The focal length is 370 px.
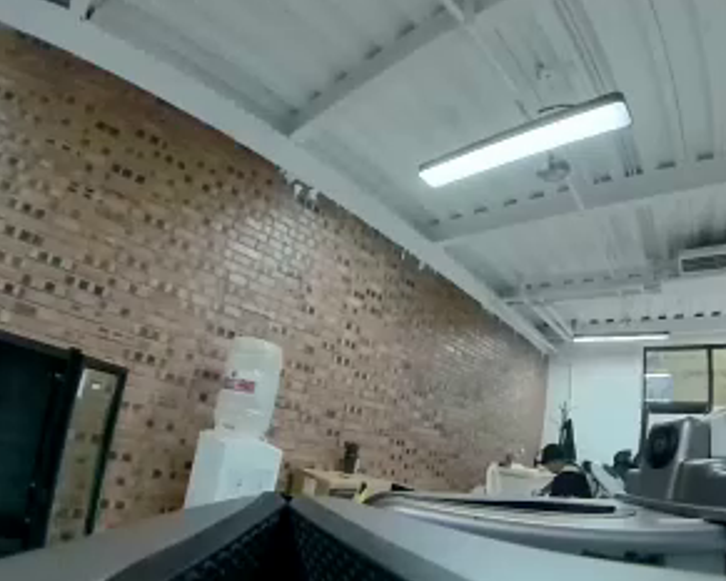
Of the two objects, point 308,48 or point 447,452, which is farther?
point 447,452

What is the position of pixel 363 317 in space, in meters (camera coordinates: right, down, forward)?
(0.004, 0.183, 2.544)

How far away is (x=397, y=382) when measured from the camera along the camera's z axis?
8.967 feet

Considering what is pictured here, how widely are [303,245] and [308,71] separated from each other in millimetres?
1018

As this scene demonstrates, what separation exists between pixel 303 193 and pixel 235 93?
2.551ft

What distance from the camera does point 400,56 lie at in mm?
1733

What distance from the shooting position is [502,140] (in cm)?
182.2

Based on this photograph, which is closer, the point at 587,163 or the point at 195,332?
the point at 195,332

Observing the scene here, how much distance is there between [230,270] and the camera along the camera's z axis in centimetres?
186.0

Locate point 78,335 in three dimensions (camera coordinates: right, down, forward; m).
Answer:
(-1.173, 0.176, 1.272)

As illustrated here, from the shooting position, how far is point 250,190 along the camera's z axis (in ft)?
6.58

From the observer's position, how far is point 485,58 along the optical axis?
5.909 feet

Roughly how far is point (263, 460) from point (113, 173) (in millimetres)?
1469

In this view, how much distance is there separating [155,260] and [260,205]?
69.9cm

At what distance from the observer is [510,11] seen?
139.9 centimetres

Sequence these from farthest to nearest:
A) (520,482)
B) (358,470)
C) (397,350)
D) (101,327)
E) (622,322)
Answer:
(622,322) > (520,482) > (397,350) > (358,470) > (101,327)

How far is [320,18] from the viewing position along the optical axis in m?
1.67

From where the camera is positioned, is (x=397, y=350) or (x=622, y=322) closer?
(x=397, y=350)

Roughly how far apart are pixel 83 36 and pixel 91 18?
32.4cm

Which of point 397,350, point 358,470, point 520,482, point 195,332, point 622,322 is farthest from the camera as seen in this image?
point 622,322

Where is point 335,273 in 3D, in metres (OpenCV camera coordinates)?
(-0.171, -0.113, 2.403)

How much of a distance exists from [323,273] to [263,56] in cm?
132.0

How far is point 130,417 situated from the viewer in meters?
1.38
